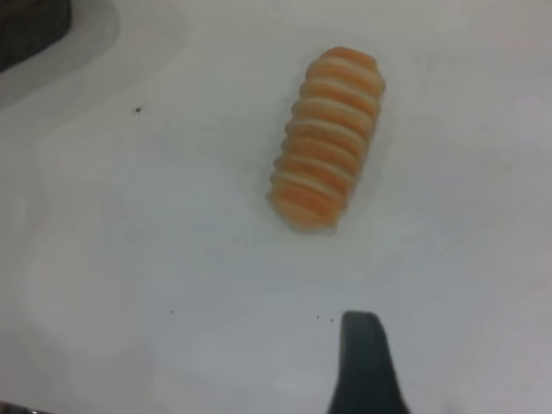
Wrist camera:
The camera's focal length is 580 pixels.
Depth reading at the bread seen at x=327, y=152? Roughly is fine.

Depth: 413 millimetres.

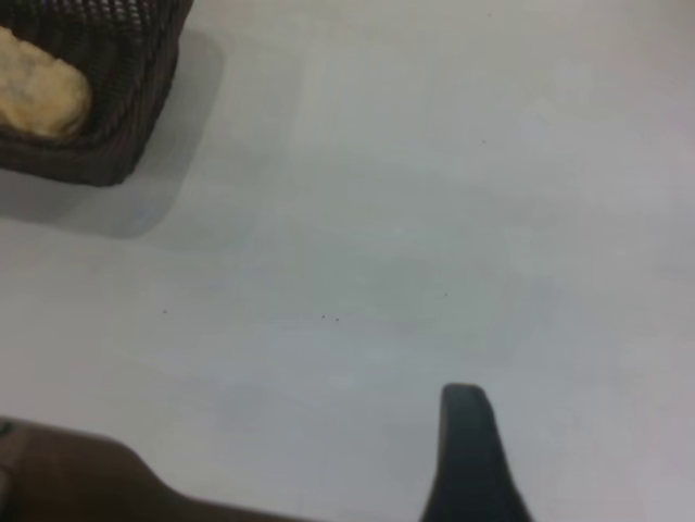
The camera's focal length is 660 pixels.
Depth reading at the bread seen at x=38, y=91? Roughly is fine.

Depth: 453 millimetres.

